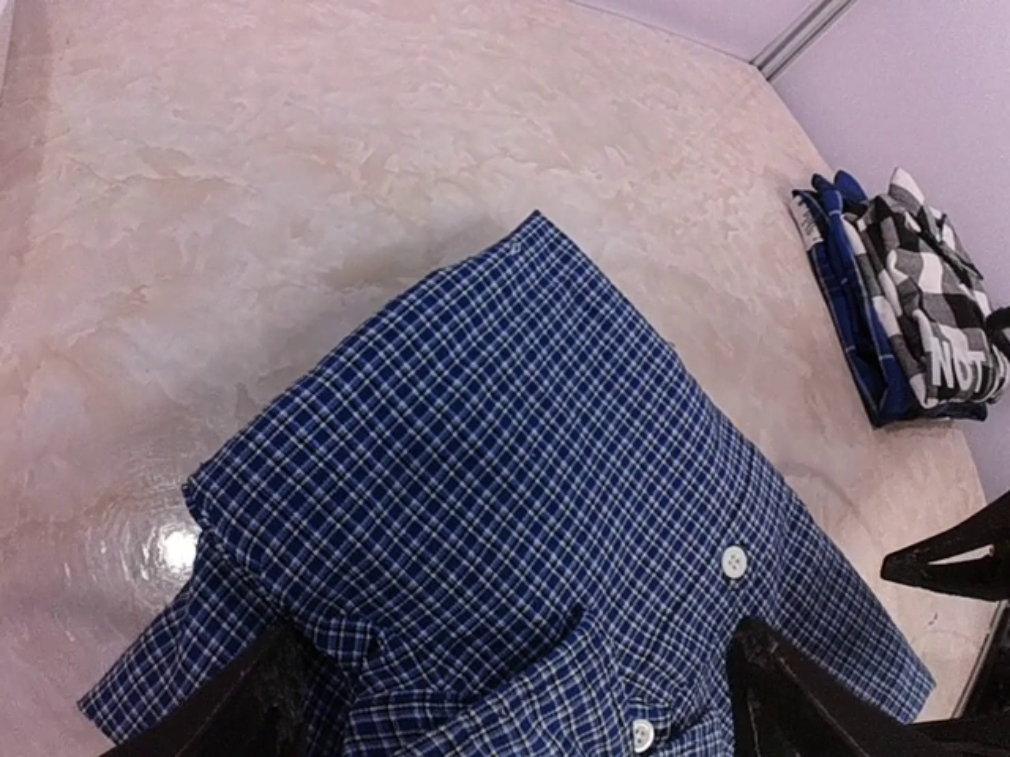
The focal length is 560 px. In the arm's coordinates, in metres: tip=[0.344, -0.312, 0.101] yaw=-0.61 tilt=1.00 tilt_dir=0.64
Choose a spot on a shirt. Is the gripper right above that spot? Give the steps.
Shirt: pixel (537, 473)
Going straight down, the gripper lands at: (424, 650)
Gap right in the image ≈ 0.035 m
Gap up in the image ≈ 0.054 m
Image right, in the arm's axes = (cos(yaw), sin(yaw)) = (cos(-0.61), sin(-0.61)) = (0.820, -0.573)
Image up, in the arm's axes = (-sin(yaw), cos(yaw)) = (0.573, 0.820)
Move = gap right × image right + gap up × image up = 0.035 × (0.820, -0.573) + 0.054 × (0.573, 0.820) = (0.060, 0.024) m
New position = tip + move = (0.344, -0.312) + (0.060, 0.024) = (0.404, -0.288) m
Distance to move = √(0.060² + 0.024²) = 0.065 m
Lined up (within 0.02 m)? 0.065 ≥ 0.02, so no
